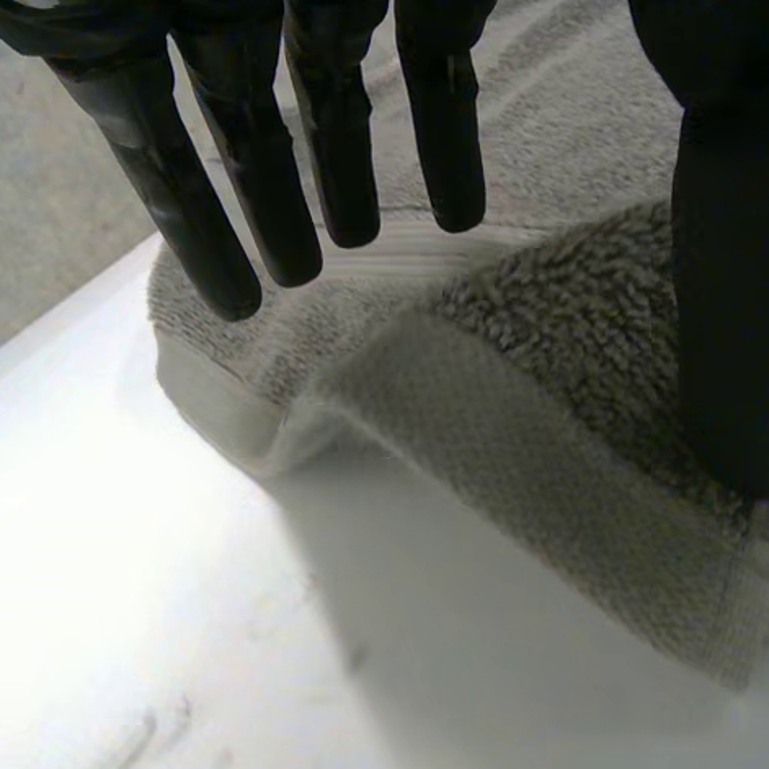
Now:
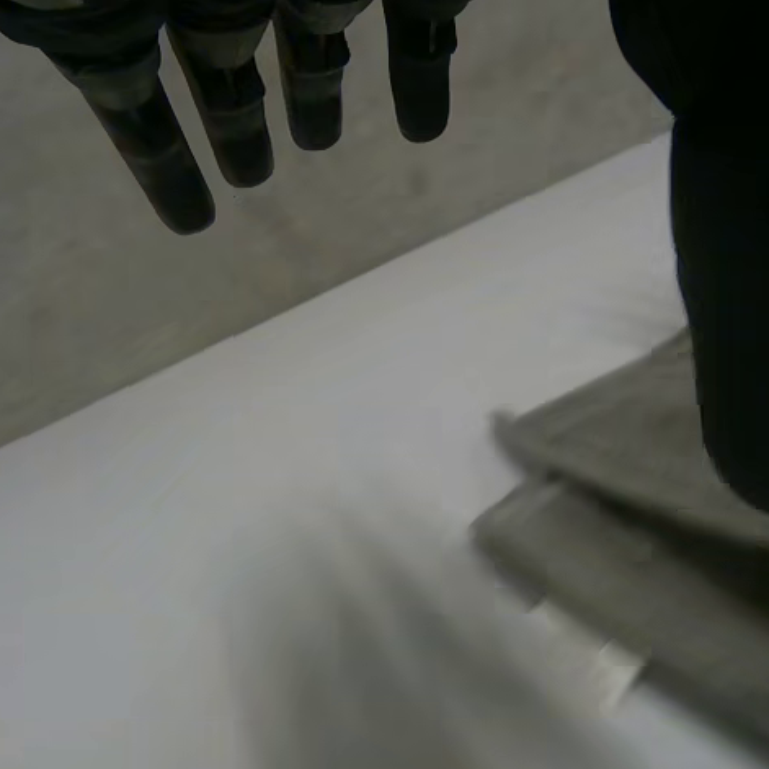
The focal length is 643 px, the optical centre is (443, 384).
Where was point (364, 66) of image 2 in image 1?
out of view
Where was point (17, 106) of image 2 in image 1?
out of view
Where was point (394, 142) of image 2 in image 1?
out of view
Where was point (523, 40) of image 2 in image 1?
out of view
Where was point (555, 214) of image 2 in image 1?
out of view
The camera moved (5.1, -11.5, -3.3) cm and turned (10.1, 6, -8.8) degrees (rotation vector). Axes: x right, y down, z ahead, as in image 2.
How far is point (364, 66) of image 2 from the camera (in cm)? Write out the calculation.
Same point in image 1: out of view, so can't triangulate
Depth by eye ≈ 69.0 cm
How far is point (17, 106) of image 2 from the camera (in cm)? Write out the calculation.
Same point in image 1: out of view, so can't triangulate
Depth by eye ≈ 55.1 cm
